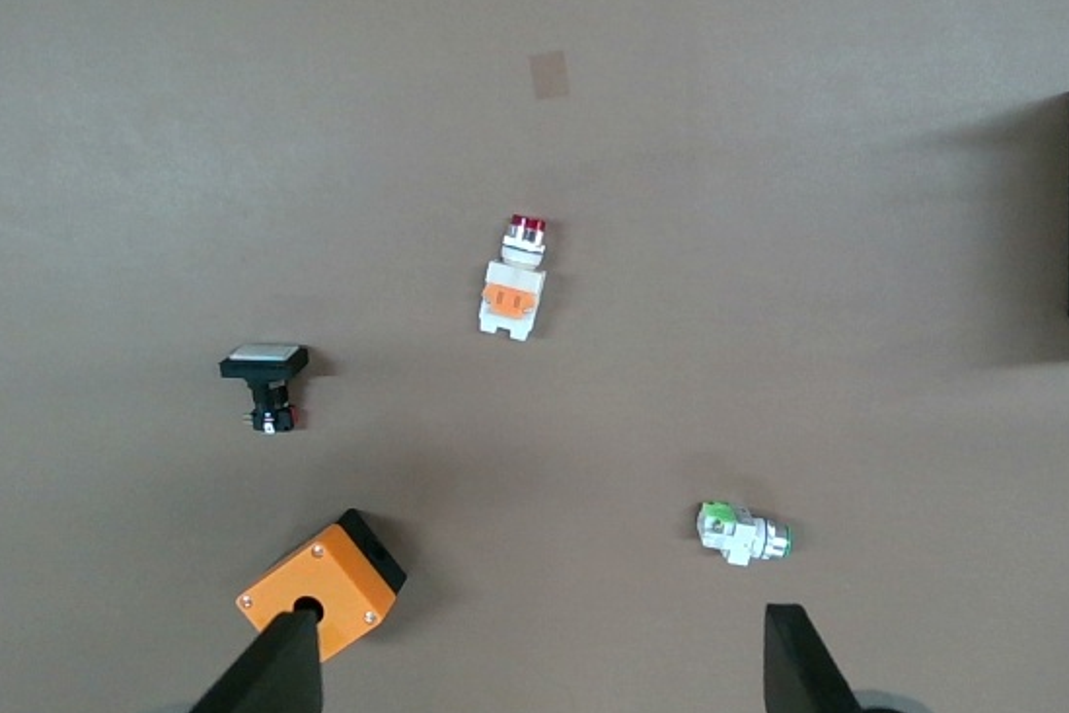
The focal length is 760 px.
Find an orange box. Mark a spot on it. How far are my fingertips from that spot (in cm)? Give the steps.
Where the fingertips would meet: at (546, 625), depth ~ 16.4 cm
Orange box: at (343, 575), depth ~ 50.8 cm
Ahead = object depth - fingertip depth = 50.8 - 16.4 = 34.4 cm
Right of the fingertips ~ -15.9 cm
Down from the fingertips ~ 9.7 cm
Straight-line distance = sqrt(ahead**2 + right**2 + down**2) = sqrt(34.4**2 + (-15.9)**2 + 9.7**2) = 39.1 cm
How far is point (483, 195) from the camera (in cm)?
52.1
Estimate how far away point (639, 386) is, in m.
0.542
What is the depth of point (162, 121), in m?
0.519
